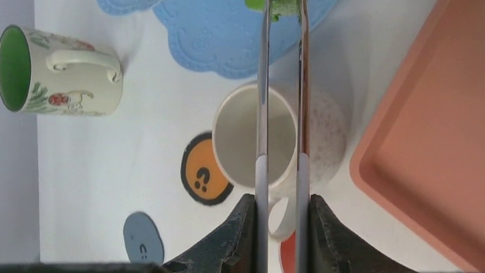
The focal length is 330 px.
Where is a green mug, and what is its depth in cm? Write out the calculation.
Position in the image: (59, 74)
Opposite edges: (56, 114), (62, 37)
Size in the image = sqrt((62 - 56)^2 + (114 - 37)^2) = 77 px
Real size ≈ 9.5 cm
Distance = focal length * real size / size in the image = 330 * 9.5 / 77 = 40.7 cm
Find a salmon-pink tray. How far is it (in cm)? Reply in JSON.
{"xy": [482, 159], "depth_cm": 22.3}
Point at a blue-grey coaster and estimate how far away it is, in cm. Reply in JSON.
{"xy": [145, 250], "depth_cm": 45.6}
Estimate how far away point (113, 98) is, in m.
0.46
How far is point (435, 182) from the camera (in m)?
0.24
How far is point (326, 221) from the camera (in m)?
0.11
